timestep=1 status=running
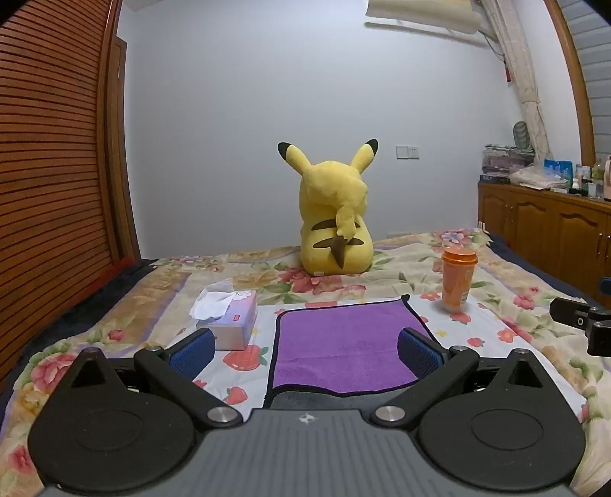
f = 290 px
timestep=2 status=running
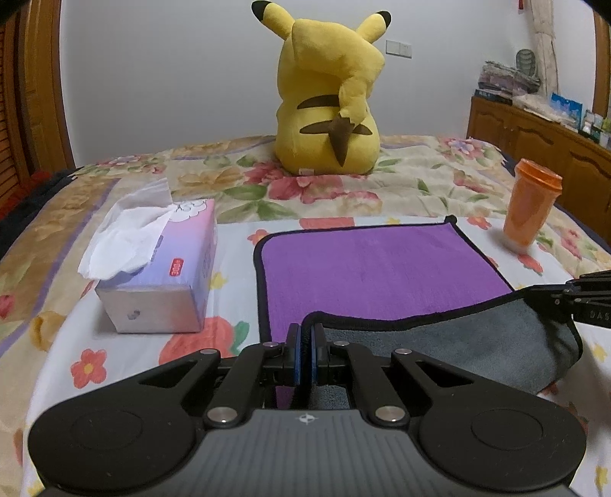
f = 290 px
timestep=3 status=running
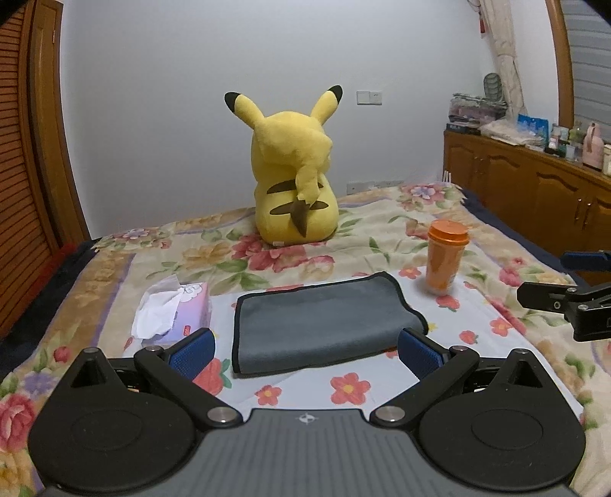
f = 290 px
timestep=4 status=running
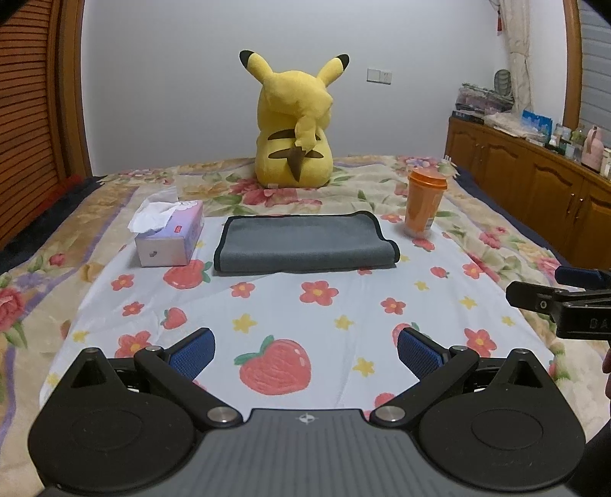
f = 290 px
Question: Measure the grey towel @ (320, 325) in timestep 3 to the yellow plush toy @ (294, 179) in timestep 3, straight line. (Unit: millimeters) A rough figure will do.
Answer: ~424mm

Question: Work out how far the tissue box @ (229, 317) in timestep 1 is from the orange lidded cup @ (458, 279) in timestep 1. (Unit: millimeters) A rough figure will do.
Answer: ~475mm

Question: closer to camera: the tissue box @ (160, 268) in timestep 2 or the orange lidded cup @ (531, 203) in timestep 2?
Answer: the tissue box

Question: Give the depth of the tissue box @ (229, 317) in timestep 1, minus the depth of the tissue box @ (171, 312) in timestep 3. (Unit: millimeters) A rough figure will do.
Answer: 89mm

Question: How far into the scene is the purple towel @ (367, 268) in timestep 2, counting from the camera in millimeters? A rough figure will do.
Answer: ~311mm

